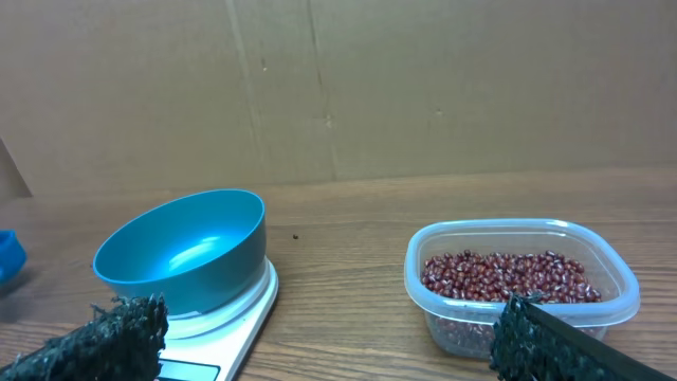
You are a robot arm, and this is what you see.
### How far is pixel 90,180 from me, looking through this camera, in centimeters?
79.6 centimeters, roughly.

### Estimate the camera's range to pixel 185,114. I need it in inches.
Around 26.3 inches.

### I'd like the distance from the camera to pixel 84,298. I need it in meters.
Roughly 0.438 meters.

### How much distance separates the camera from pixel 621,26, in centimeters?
It's about 46.3 centimeters away.

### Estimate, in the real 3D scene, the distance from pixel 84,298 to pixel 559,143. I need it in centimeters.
Around 71.9 centimeters, point to point.

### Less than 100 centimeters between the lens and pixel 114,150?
Yes

